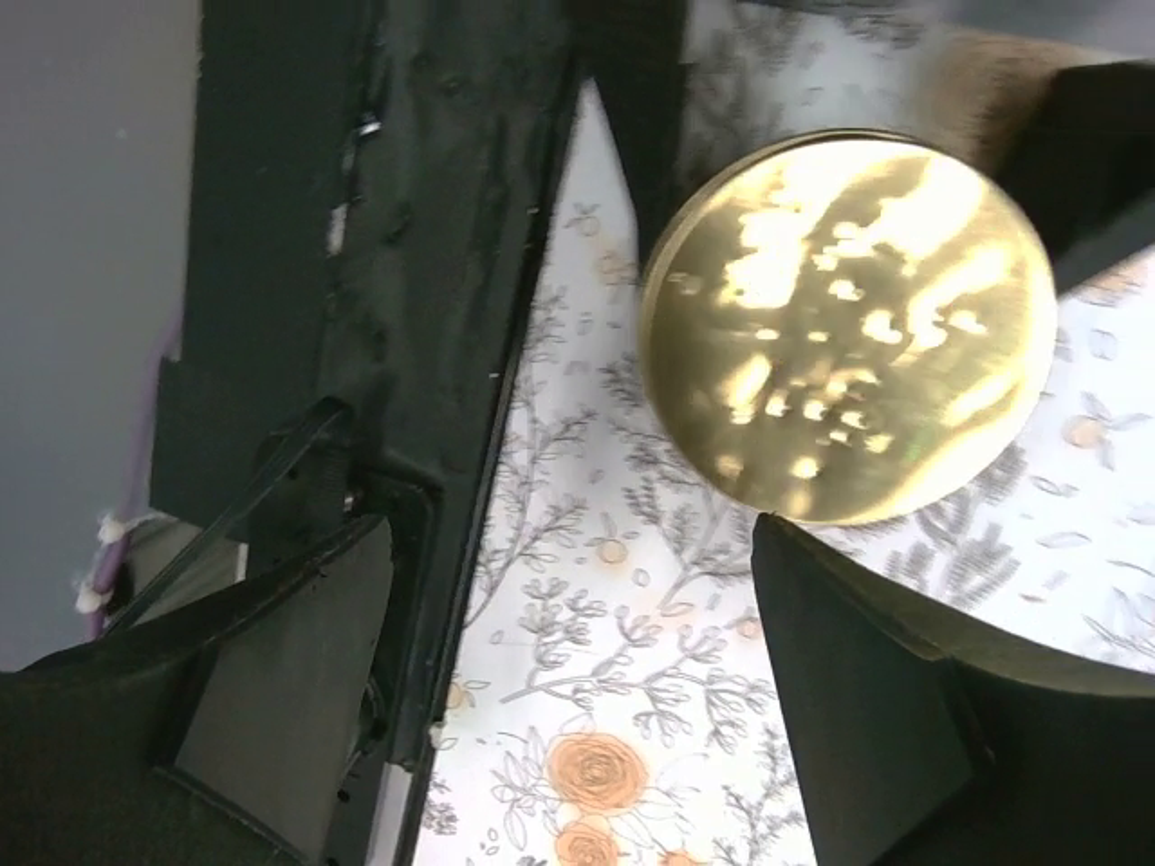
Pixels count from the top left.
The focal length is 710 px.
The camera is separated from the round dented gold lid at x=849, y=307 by 0.152m.
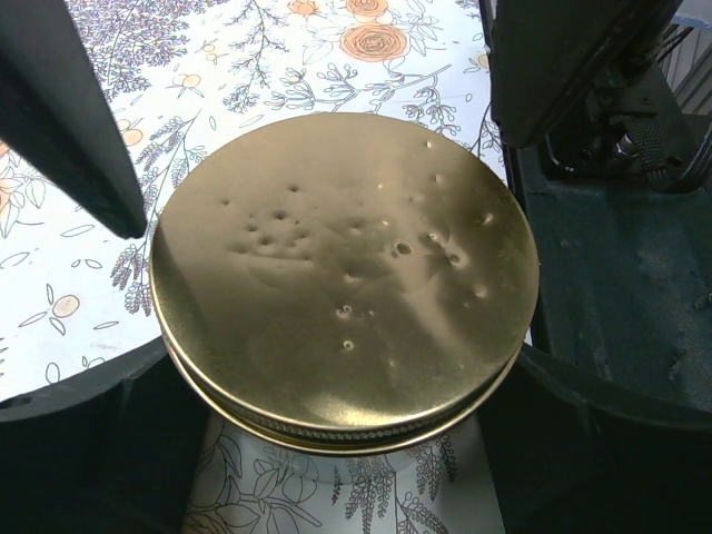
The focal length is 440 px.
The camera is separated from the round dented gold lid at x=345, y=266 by 0.092m.
